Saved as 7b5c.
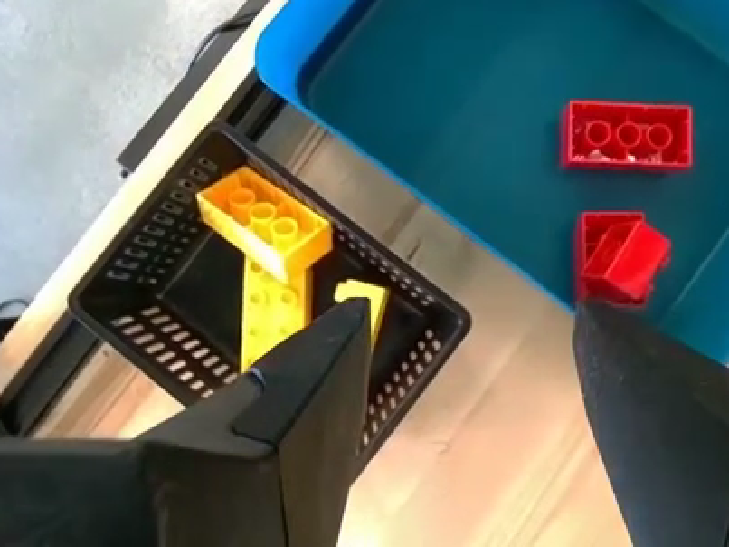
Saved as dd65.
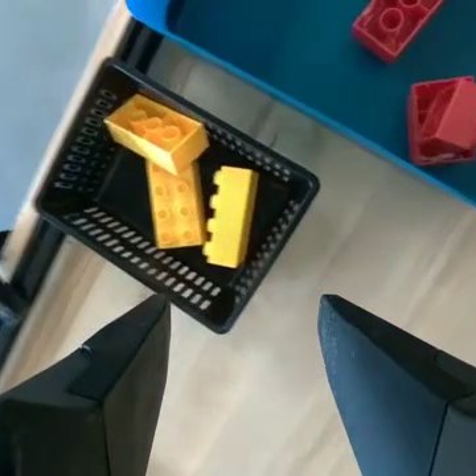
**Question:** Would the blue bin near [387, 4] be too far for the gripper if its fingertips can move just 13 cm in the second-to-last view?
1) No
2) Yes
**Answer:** 2

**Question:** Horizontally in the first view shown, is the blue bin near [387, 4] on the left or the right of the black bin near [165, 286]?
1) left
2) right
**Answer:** 2

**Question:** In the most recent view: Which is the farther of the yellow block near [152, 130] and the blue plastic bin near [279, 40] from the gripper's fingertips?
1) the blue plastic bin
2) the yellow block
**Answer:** 1

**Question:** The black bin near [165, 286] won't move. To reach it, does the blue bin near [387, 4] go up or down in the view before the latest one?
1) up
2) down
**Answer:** 2

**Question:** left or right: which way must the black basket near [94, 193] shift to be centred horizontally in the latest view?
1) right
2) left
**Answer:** 1

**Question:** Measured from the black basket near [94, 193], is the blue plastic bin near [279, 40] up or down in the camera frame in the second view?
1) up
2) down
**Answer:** 1

